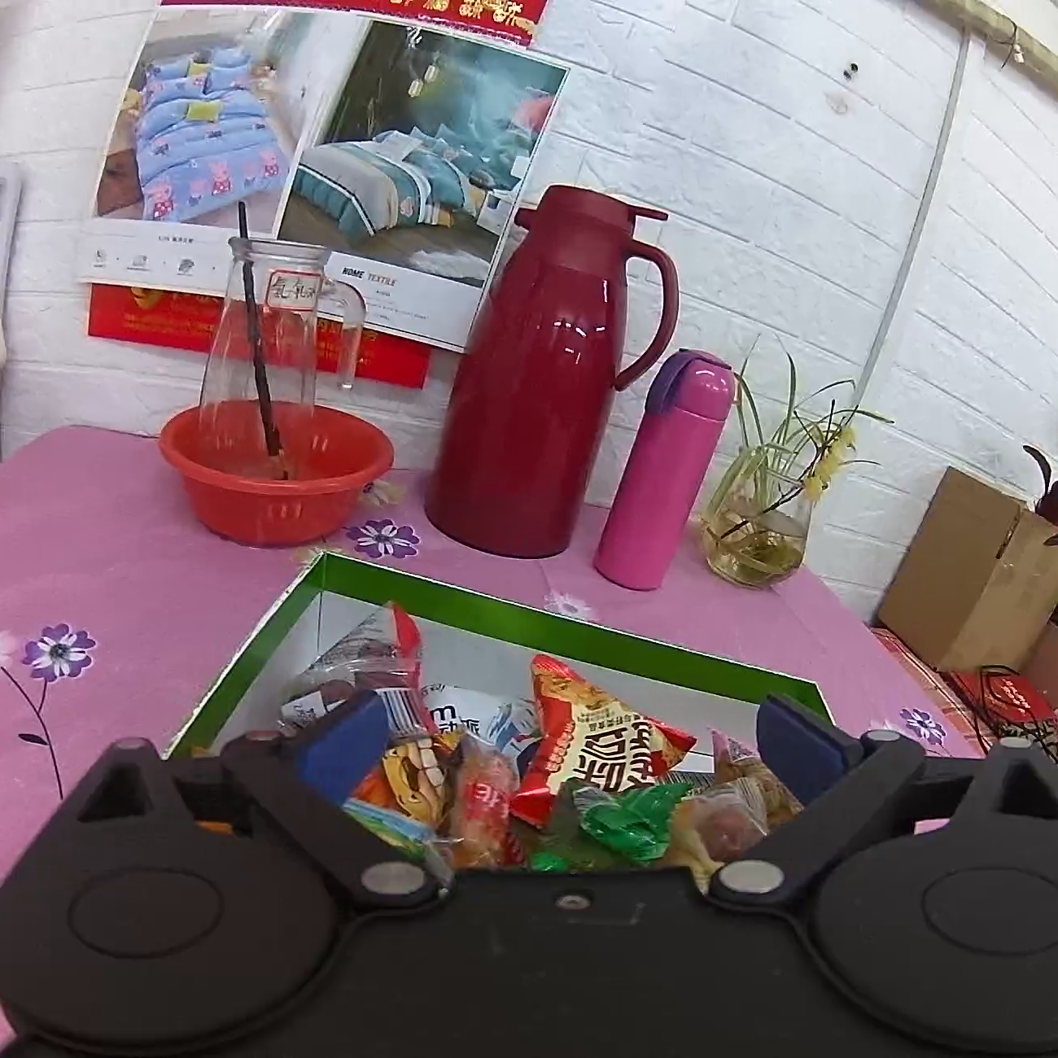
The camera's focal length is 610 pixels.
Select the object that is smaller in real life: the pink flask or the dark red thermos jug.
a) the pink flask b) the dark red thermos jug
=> a) the pink flask
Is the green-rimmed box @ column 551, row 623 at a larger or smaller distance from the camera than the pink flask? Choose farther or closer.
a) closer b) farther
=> a) closer
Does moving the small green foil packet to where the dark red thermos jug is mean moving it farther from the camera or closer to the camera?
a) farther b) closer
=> a) farther
